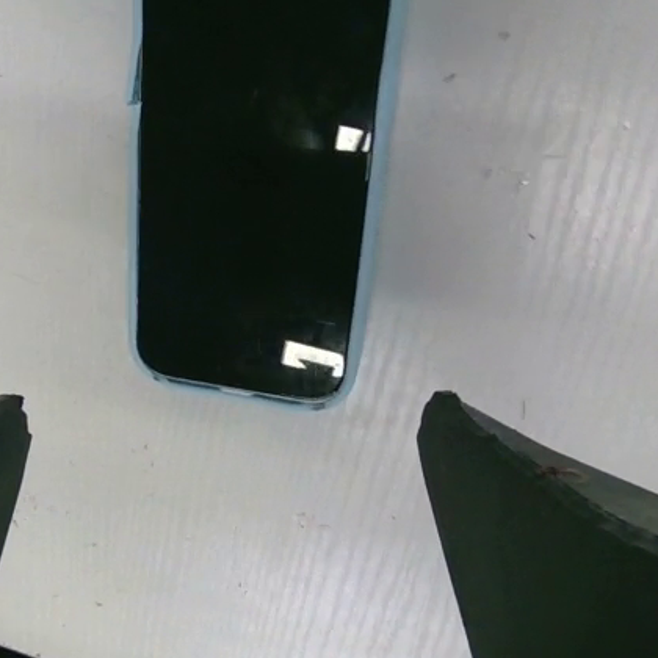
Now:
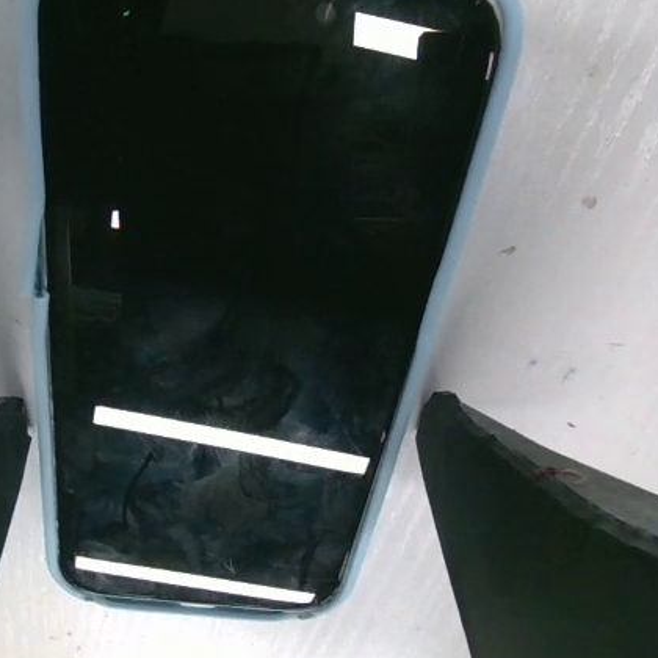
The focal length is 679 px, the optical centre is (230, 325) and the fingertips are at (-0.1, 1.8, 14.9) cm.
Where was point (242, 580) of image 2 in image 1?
[267, 361]
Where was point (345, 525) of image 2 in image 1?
[343, 305]
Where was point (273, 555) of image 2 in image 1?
[289, 335]
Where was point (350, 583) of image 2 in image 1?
[351, 377]
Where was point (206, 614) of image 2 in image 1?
[243, 405]
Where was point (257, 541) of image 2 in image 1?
[277, 319]
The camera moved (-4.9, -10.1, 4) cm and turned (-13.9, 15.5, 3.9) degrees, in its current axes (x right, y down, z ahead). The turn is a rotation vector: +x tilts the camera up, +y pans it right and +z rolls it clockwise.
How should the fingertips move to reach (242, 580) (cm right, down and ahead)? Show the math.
Same point in image 1: (267, 361)
Lens distortion: small
Corrected for the turn = (267, 361) rotated by (13.9, -15.5, -3.9) degrees = (76, 196)
Disparity in y = 196 - 580 = -384 px
Pixels from centre = 196 - 325 = -129 px
Depth = (focal length × move down - pixels from centre × move ahead) / disparity = (679 × (-10.1) - (-129) × 4) / (-384) = (-6857.9 - (-516)) / (-384) = -6341.9 / (-384) = 16.5 cm
Right of the camera = (x - centre x) × depth / focal length = (242 - 230) × 16.5 / 679 = 0.3 cm
Down from the camera = (y - centre y) × depth / focal length = (580 - 325) × 16.5 / 679 = 6.2 cm
From the fingertips = (right, down, depth) - fingertips = (0.3, 6.2, 16.5) - (-0.1, 1.8, 14.9) = (0.4, 4.4, 1.6) cm
Between the fingers? no
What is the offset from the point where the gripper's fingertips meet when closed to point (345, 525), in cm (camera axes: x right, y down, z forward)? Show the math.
Same point in image 1: (343, 305)
Lens distortion: small
Corrected for the turn = (343, 305) rotated by (13.9, -15.5, -3.9) degrees = (151, 134)
Disparity in y = 134 - 525 = -391 px
Pixels from centre = 134 - 325 = -191 px
Depth = (focal length × move down - pixels from centre × move ahead) / disparity = (679 × (-10.1) - (-191) × 4) / (-391) = (-6857.9 - (-764)) / (-391) = -6093.9 / (-391) = 15.6 cm
Right of the camera = (x - centre x) × depth / focal length = (345 - 230) × 15.6 / 679 = 2.6 cm
Down from the camera = (y - centre y) × depth / focal length = (525 - 325) × 15.6 / 679 = 4.6 cm
From the fingertips = (right, down, depth) - fingertips = (2.6, 4.6, 15.6) - (-0.1, 1.8, 14.9) = (2.7, 2.8, 0.7) cm
Between the fingers? no
